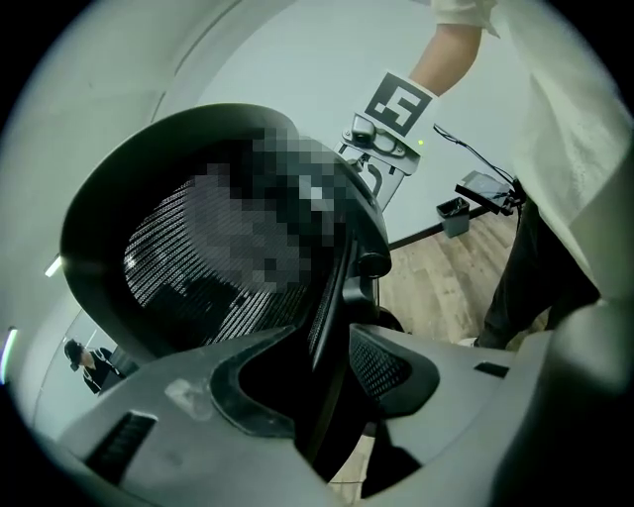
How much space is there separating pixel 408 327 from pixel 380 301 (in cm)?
31.5

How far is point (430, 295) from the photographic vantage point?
898mm

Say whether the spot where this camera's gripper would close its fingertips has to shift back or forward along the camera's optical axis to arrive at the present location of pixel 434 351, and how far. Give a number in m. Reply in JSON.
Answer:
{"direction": "back", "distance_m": 0.062}

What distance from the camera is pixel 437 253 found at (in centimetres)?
108.1

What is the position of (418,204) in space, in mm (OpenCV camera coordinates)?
(863, -419, 1110)

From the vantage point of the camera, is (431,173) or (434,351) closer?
(434,351)

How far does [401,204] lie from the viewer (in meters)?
1.147

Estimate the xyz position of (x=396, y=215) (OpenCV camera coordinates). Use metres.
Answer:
(0.703, -0.338, 1.224)

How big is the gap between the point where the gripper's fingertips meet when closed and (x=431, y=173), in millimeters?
1369

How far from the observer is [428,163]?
880mm

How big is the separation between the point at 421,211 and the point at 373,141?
4.360 ft

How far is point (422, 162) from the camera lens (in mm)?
891

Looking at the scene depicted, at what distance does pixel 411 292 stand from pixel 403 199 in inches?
29.94

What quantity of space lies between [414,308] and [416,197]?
2.903 feet

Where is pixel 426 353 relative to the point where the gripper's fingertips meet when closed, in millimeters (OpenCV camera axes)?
(37, -11, -62)

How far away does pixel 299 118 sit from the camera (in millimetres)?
887

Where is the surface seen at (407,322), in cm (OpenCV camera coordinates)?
(61.2, 47.3, 87.8)

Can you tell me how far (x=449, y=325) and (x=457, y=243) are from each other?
2.399 feet

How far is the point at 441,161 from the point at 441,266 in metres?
0.817

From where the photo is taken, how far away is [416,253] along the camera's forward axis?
123.0 cm

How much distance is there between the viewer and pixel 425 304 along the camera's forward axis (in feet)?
2.890

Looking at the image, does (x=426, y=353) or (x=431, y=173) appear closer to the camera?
(x=426, y=353)

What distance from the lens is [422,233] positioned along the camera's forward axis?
1264 millimetres
